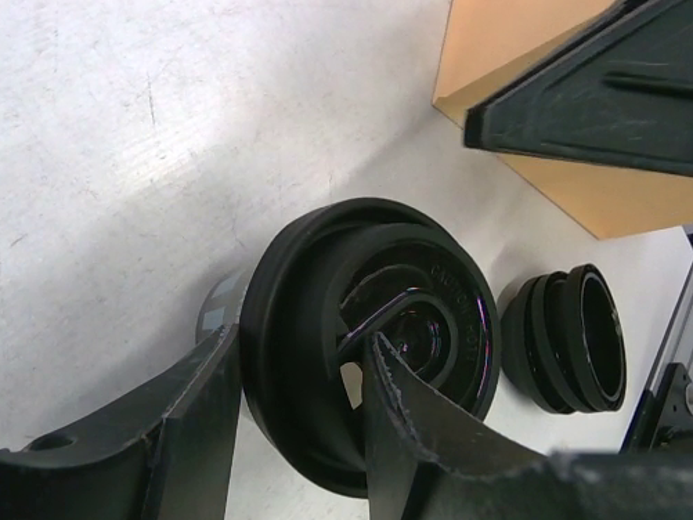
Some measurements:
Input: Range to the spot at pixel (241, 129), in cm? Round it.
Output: 26 cm from the camera.
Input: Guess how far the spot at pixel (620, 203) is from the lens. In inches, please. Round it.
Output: Depth: 16 in.
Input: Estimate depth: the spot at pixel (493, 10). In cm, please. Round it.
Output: Estimated at 34 cm.
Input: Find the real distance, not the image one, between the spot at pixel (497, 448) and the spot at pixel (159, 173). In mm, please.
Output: Just about 194 mm.
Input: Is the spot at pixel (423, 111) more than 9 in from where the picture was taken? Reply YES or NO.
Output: YES
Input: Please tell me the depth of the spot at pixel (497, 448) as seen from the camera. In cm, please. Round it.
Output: 7 cm.
